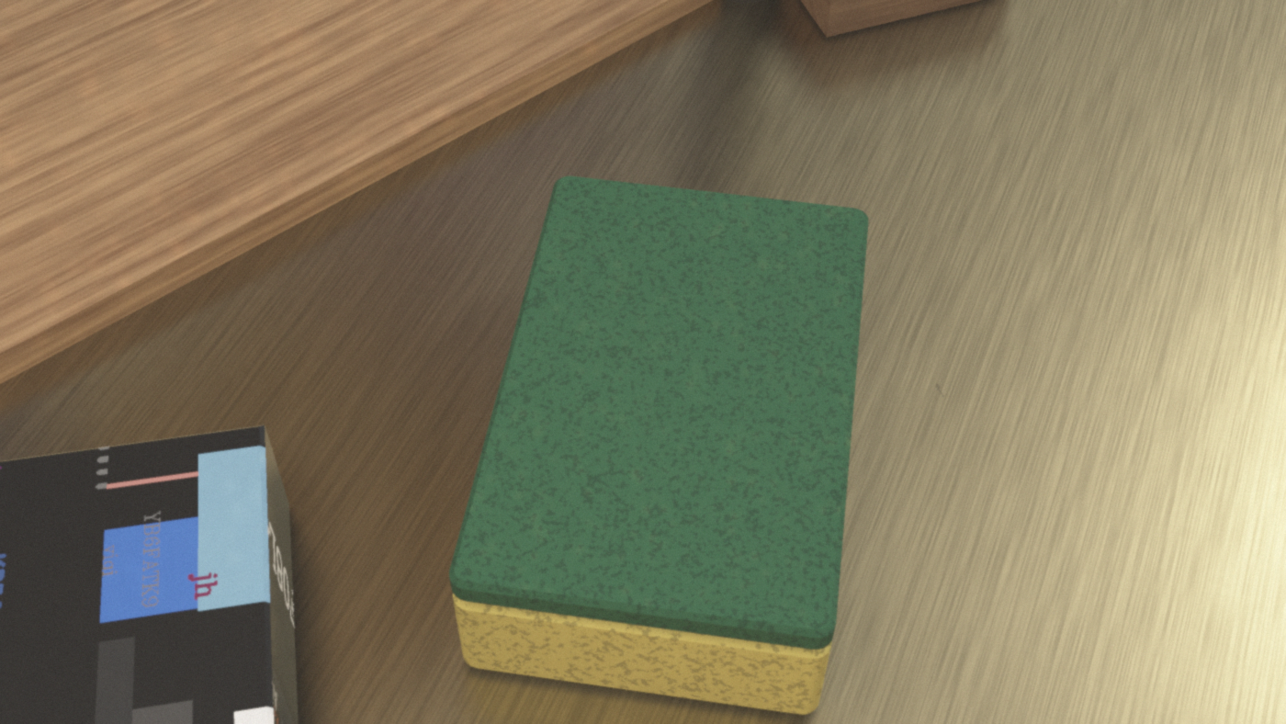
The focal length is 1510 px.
Input: Ignore everything else; how wide is the sponge near (670,448)? Tell me briefly.
Output: I'd estimate 6.4 centimeters.
